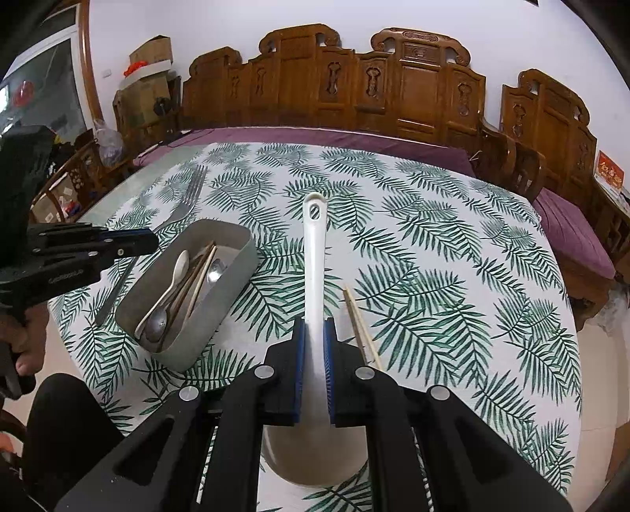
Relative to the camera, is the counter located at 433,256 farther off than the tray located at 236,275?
yes

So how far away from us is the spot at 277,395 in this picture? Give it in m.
0.072

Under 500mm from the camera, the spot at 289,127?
no

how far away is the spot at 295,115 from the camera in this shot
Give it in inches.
48.6

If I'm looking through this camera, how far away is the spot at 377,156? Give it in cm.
61.4

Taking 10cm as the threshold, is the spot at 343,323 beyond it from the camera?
yes

